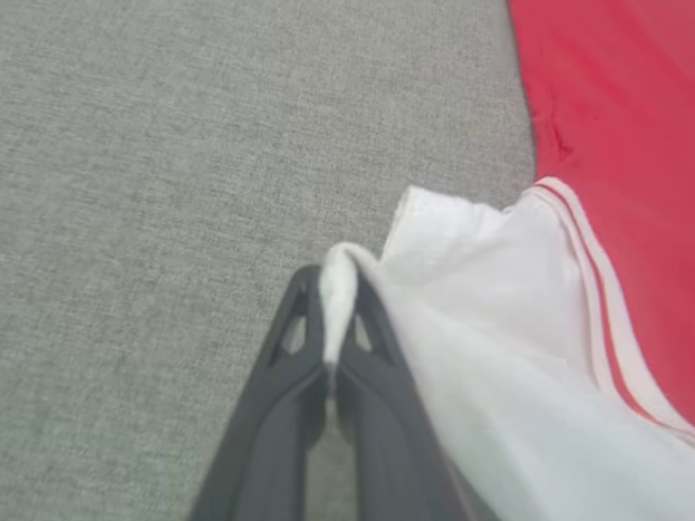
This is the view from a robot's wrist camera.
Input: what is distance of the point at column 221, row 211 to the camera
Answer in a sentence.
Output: The point at column 221, row 211 is at a depth of 6.8 inches.
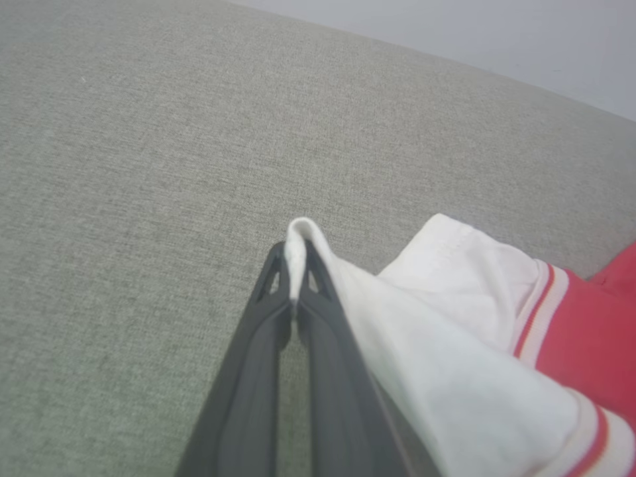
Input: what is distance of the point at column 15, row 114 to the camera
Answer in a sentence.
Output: The point at column 15, row 114 is at a depth of 6.5 inches.
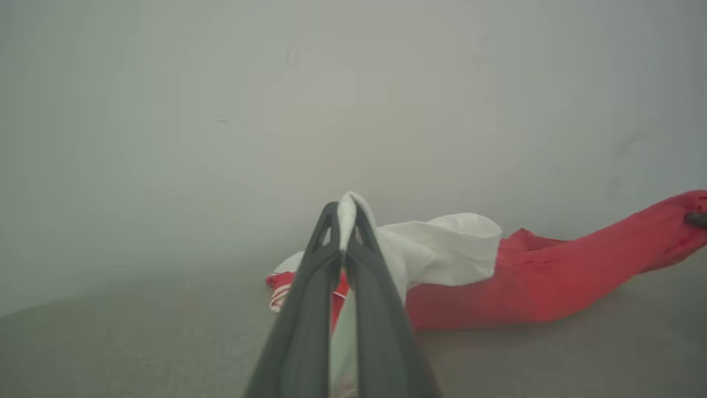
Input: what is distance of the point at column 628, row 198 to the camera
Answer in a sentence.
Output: The point at column 628, row 198 is at a depth of 24.8 inches.
